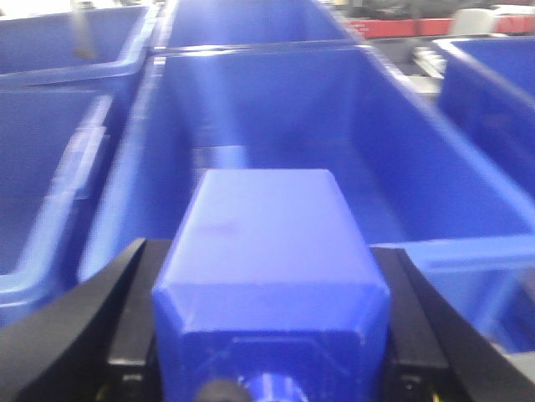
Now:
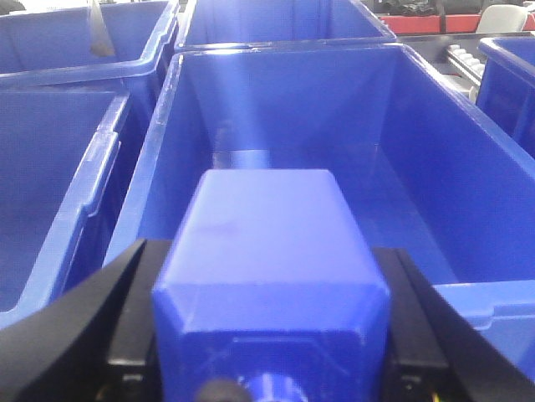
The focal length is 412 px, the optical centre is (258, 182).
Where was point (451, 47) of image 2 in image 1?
[417, 49]
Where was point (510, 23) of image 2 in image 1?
[479, 26]
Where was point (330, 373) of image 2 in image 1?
on the gripper
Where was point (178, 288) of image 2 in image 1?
on the gripper
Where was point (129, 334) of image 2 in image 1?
on the gripper
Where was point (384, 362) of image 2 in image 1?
on the gripper
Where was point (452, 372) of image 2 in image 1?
on the gripper
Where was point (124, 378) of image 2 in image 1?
on the gripper
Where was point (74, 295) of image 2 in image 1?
on the gripper
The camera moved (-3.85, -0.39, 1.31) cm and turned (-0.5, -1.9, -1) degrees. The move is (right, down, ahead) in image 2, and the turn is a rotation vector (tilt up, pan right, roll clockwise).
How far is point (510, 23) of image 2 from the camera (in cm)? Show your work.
Same point in image 1: (479, 26)
Lens distortion: small
Corrected for the turn = (479, 26) rotated by (0.5, 1.9, 1) degrees = (501, 23)
Shift in x = 501 - 510 = -9 px, too small to triangulate
Depth ≈ 200.2 cm
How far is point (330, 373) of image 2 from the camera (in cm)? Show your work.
Same point in image 1: it moves with the camera, so can't triangulate
Depth ≈ 6.8 cm
